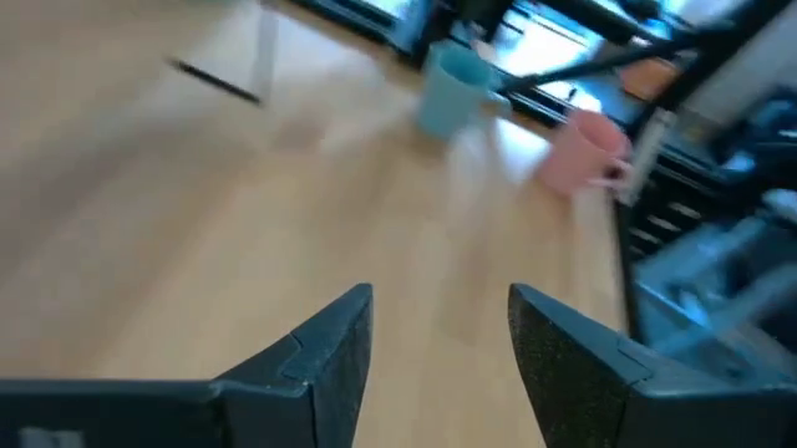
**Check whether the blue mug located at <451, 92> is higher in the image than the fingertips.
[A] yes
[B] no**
[A]

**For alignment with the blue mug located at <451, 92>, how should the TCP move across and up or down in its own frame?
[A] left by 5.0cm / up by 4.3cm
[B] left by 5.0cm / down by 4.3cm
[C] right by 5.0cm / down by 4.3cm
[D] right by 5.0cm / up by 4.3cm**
[D]

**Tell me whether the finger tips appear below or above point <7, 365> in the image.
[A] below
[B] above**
[B]

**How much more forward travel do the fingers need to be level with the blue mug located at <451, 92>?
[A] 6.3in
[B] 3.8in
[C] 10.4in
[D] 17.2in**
[D]

